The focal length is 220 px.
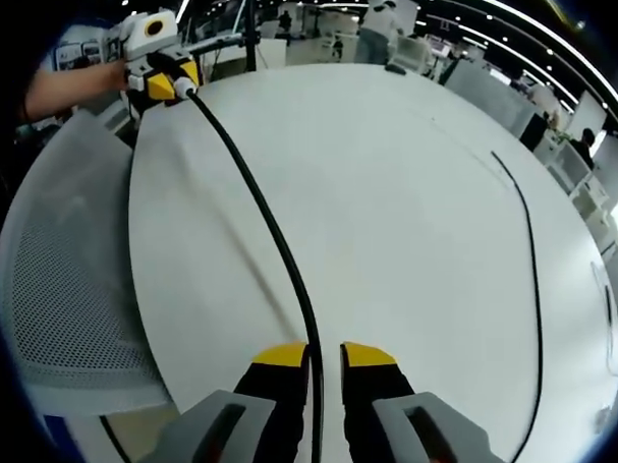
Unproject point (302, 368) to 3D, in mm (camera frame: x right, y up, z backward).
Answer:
(-3, -55, -74)

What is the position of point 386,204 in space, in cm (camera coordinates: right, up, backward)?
(8.4, 3.0, -22.4)

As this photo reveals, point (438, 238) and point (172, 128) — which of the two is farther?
point (172, 128)

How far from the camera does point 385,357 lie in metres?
0.08

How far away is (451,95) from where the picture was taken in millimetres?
640

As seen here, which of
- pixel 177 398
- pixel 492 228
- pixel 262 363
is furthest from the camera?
pixel 492 228

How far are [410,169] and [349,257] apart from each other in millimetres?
171

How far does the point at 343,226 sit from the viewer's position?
7.99 inches

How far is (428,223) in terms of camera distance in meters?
0.21

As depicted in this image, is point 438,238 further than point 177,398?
Yes

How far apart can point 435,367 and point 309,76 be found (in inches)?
26.68

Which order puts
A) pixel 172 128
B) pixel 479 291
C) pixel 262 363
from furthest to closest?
pixel 172 128, pixel 479 291, pixel 262 363

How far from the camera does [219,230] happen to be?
195 millimetres

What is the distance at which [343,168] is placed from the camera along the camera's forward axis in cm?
25.3

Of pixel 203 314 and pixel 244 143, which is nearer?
pixel 203 314

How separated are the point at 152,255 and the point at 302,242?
0.506 feet

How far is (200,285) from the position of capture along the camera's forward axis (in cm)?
16.3

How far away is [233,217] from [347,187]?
126 millimetres

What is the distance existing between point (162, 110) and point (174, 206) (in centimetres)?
40.8

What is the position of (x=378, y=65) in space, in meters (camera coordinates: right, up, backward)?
(0.309, 0.770, -0.738)

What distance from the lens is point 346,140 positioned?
0.959 feet

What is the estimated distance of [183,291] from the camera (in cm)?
15.8

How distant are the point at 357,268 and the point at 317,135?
0.690 ft
